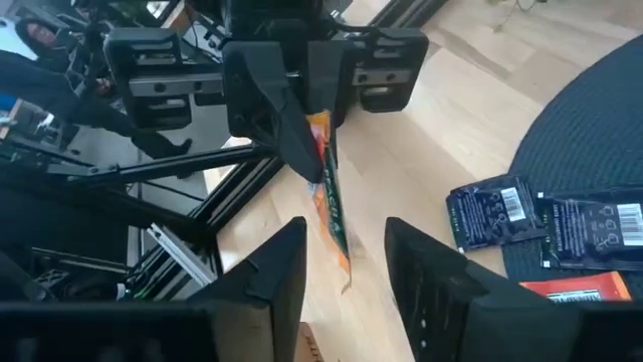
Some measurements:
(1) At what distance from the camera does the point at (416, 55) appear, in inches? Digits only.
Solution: 8.2
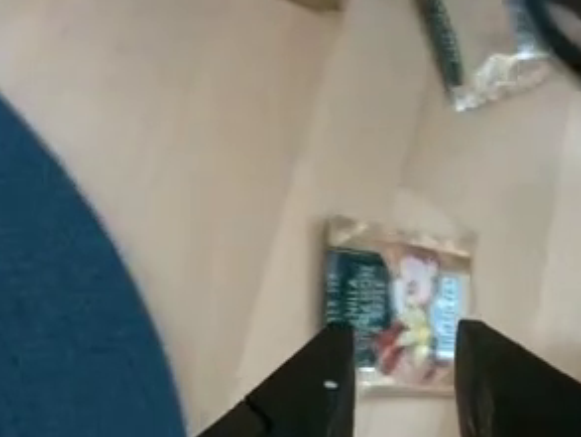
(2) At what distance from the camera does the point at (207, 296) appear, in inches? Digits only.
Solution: 8.4
